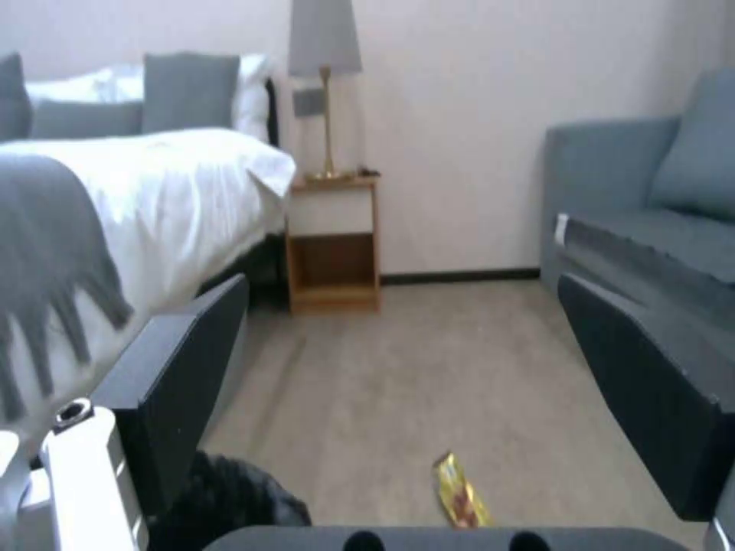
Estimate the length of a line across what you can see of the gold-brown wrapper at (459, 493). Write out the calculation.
Physical size: about 7.2 cm
Edges: (442, 504), (472, 487)
Size in the image = sqrt((472 - 442)^2 + (504 - 487)^2) = 34 px
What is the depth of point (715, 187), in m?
1.258
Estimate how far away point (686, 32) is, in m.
1.668
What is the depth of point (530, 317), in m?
1.522
